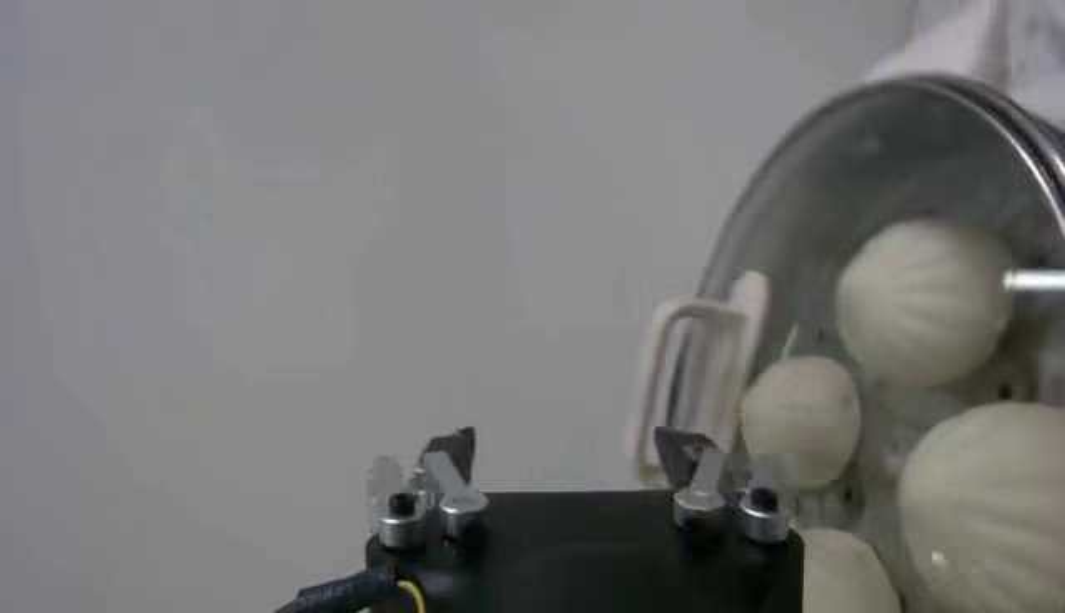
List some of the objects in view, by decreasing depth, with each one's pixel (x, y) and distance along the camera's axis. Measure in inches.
white steamed bun: [804, 412]; 11.3 in
white steamed bun: [842, 573]; 9.6 in

